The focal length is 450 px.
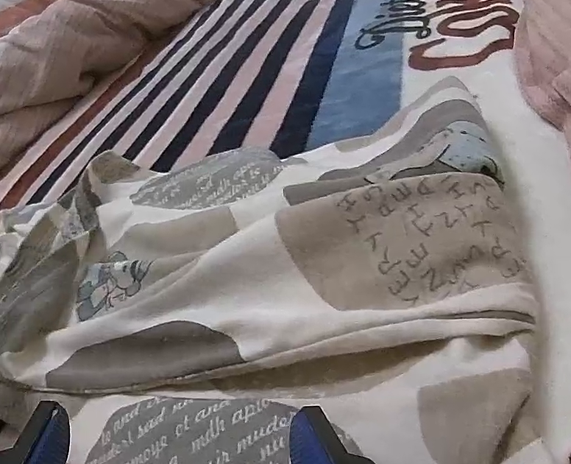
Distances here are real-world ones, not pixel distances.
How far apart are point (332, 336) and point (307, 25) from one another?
0.489m

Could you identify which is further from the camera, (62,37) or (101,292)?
(62,37)

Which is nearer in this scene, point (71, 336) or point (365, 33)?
point (71, 336)

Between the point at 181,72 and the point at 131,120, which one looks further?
the point at 181,72

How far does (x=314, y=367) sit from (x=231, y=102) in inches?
13.36

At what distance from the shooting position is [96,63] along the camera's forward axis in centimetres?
77.6

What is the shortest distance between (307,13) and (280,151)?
0.360 meters

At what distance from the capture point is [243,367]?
16.0 centimetres

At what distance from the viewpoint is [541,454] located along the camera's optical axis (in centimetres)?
10.3

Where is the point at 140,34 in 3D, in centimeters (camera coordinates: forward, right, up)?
(84.1, -27.4, 41.6)

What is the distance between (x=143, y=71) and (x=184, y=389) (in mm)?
701

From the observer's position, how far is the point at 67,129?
0.677 metres

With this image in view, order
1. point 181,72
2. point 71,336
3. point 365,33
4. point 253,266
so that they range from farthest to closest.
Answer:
point 181,72
point 365,33
point 71,336
point 253,266

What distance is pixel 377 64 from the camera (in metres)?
0.366

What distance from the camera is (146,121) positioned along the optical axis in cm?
52.0

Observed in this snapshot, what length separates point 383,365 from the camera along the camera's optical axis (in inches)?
5.67

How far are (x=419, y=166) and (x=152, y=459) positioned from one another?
6.15 inches

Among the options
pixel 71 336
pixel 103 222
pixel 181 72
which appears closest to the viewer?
pixel 71 336

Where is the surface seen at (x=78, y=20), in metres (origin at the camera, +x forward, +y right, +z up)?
(0.711, -0.352, 0.406)

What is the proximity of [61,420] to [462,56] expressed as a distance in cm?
34.6

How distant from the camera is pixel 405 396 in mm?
129

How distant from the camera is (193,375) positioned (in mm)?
171

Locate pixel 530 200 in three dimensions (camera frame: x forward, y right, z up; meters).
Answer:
(0.188, 0.115, 0.018)
